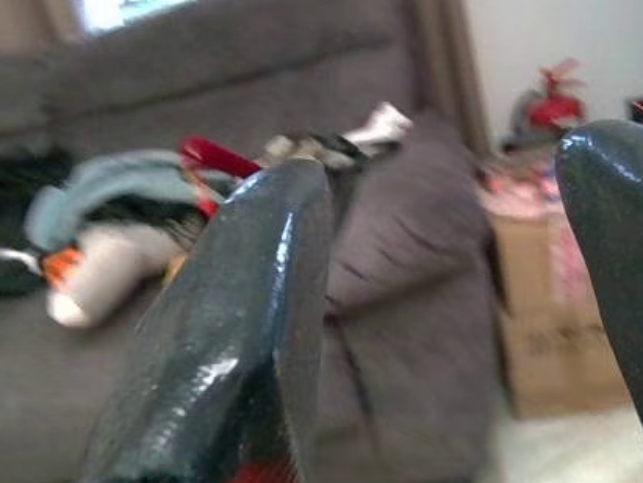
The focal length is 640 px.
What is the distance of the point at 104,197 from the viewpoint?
1161 millimetres

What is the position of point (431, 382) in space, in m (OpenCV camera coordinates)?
(0.166, 0.212, 0.960)

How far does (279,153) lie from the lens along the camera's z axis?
3.911 feet

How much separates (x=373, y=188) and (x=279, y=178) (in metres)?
0.892

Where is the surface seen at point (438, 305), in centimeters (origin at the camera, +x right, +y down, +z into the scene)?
(17.1, 9.3, 91.5)

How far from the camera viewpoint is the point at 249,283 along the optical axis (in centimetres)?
6.4

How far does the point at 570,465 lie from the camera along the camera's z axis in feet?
3.550

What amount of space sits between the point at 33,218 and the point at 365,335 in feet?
2.282

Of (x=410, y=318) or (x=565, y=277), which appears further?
(x=565, y=277)

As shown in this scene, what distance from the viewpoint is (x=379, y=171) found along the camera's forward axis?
1.015 metres

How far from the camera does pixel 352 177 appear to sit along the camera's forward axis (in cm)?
105.1

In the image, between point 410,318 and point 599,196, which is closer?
point 599,196

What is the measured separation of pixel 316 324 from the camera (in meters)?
0.080

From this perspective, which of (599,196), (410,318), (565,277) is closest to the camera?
(599,196)

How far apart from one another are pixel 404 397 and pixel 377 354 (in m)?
0.085

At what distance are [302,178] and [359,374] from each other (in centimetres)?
91.5

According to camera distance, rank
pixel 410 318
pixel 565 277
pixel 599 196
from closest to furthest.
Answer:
1. pixel 599 196
2. pixel 410 318
3. pixel 565 277

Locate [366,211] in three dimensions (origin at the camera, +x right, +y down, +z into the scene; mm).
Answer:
(66, -43, 917)

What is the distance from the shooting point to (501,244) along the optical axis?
1062mm

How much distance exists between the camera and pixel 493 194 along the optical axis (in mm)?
1158

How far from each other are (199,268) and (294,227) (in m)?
0.012

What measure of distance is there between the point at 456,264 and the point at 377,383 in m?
0.230
